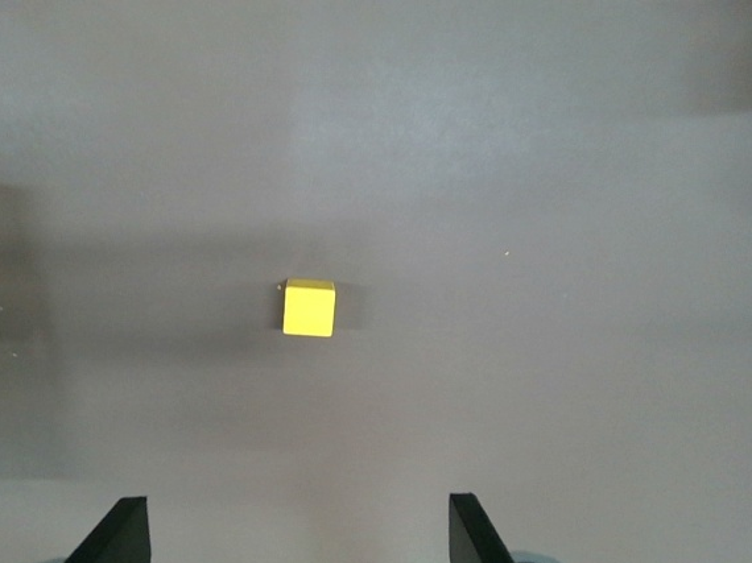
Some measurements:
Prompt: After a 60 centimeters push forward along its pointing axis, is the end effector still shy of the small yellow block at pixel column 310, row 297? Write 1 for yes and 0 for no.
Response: 0

